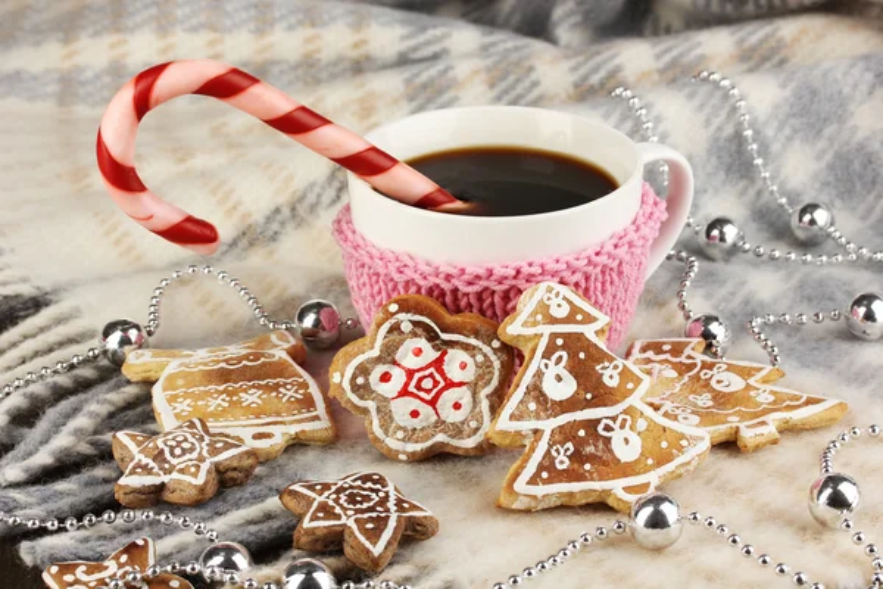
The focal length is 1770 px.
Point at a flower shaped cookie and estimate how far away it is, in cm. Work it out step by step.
Position in the image: (424, 379)
Opposite edges: (331, 374), (506, 383)
Span in pixels = sqrt((506 - 331)^2 + (383 - 374)^2) = 175 px
Physical span ≈ 5.4 cm
Depth = focal length * physical span / span in pixels = 1770 * 5.4 / 175 = 54.6 cm
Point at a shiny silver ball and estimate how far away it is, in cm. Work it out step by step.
Position in the image: (655, 522)
Opposite edges: (655, 549), (657, 494)
Span in pixels = sqrt((657 - 655)^2 + (549 - 494)^2) = 55 px
Physical span ≈ 1.6 cm
Depth = focal length * physical span / span in pixels = 1770 * 1.6 / 55 = 51.5 cm
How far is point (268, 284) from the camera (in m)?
0.655
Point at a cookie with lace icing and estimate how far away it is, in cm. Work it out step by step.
Position in the image: (727, 395)
Opposite edges: (627, 357), (839, 418)
Span in pixels = sqrt((839 - 627)^2 + (418 - 357)^2) = 221 px
Physical span ≈ 7.0 cm
Depth = focal length * physical span / span in pixels = 1770 * 7.0 / 221 = 56.1 cm
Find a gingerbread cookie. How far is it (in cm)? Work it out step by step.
Position in the image: (582, 413)
Opposite edges: (523, 295), (629, 507)
Span in pixels = sqrt((629 - 523)^2 + (507 - 295)^2) = 237 px
Physical span ≈ 7.0 cm
Depth = focal length * physical span / span in pixels = 1770 * 7.0 / 237 = 52.3 cm
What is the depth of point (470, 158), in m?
0.598
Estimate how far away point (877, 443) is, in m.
0.551
